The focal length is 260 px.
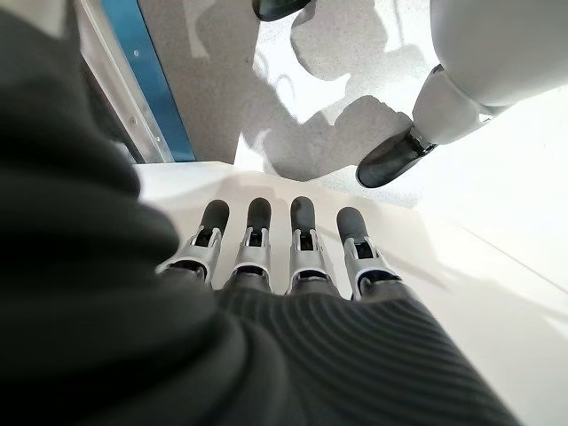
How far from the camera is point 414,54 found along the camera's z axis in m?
0.460

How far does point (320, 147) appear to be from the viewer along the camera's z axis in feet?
1.754

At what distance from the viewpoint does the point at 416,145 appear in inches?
16.73

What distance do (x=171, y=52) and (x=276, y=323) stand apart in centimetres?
63.9

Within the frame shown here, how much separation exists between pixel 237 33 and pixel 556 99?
56.2 centimetres

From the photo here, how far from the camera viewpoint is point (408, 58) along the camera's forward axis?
0.463m

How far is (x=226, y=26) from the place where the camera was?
1.679ft

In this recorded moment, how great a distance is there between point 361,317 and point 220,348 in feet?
0.115

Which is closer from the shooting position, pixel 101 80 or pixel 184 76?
pixel 101 80

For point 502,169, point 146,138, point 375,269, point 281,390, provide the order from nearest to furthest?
point 281,390 → point 375,269 → point 146,138 → point 502,169

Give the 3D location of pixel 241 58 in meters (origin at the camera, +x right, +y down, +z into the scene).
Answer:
(-0.037, -0.307, 0.525)

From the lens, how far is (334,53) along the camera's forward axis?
0.490 m

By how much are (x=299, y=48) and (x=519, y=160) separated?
1.435ft

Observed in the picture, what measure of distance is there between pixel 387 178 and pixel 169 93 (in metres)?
0.384

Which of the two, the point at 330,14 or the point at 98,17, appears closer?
the point at 98,17

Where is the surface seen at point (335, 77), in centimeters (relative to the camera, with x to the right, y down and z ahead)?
(14.1, -25.6, 49.9)

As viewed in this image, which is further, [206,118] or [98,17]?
[206,118]

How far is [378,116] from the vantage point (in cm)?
49.5

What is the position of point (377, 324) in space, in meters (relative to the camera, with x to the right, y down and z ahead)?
(0.028, 0.026, 0.064)

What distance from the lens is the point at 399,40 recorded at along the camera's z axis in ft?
1.510

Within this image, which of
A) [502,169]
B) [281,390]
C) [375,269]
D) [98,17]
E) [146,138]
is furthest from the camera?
[502,169]

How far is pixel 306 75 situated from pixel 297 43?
59mm

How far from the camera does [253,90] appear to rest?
1.768ft
